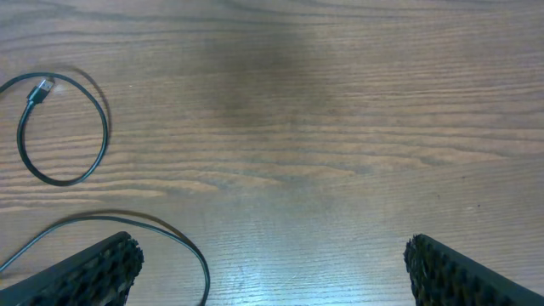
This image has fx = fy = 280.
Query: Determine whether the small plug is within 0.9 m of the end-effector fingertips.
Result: Yep
